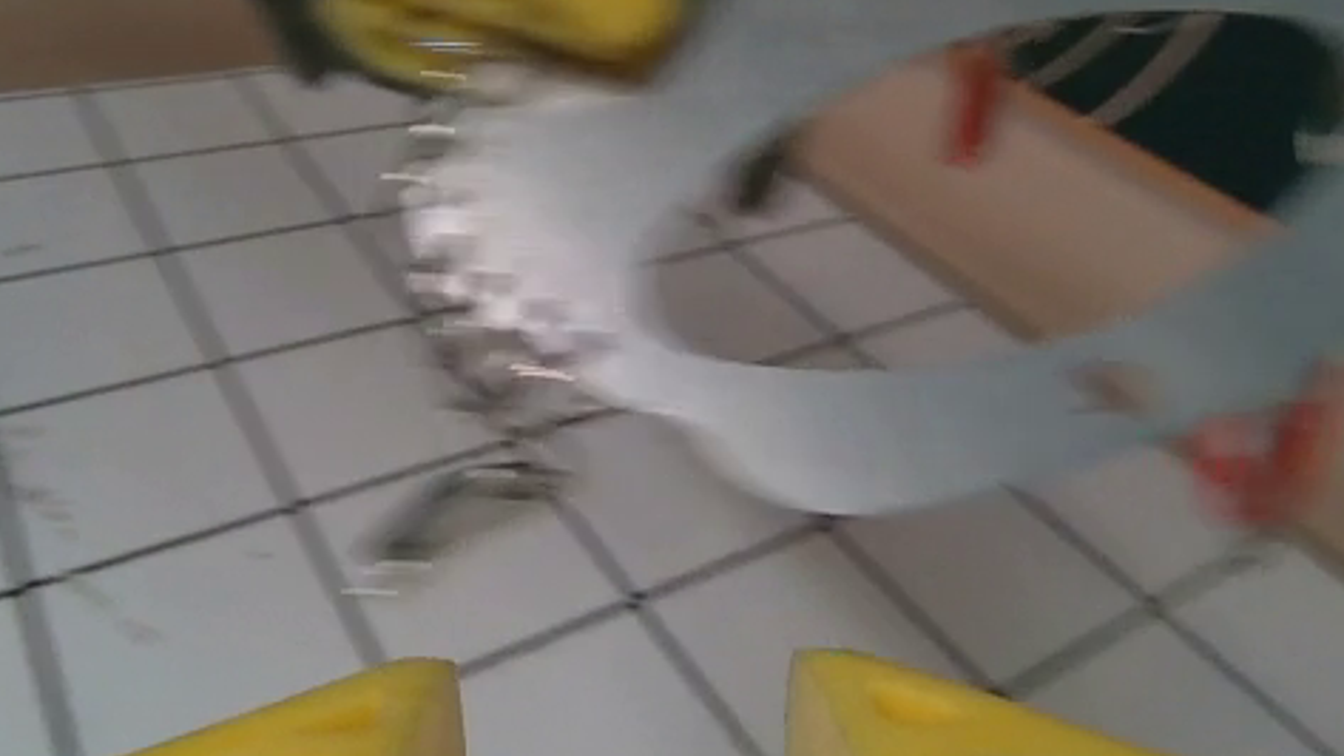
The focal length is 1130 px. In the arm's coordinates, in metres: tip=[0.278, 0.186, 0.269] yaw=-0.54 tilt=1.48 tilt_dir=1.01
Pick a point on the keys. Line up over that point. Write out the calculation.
Keys: pixel (441, 515)
Going straight down, the gripper lands: below the image
Gap right in the image ~ -0.028 m
Gap up in the image ~ 0.282 m
Image right, in the arm's axes = (cos(yaw), sin(yaw)) = (cos(-0.54), sin(-0.54)) = (0.858, -0.514)
Image up, in the arm's axes = (-sin(yaw), cos(yaw)) = (0.514, 0.858)
Move = gap right * image right + gap up * image up = -0.028 * (0.858, -0.514) + 0.282 * (0.514, 0.858) = (0.121, 0.256) m
Target = tip + move = (0.278, 0.186) + (0.121, 0.256) = (0.399, 0.442) m
Length of the move = sqrt(0.121**2 + 0.256**2) = 0.283 m
Already lined up (within 0.02 m)? 0.283 >= 0.02, so no
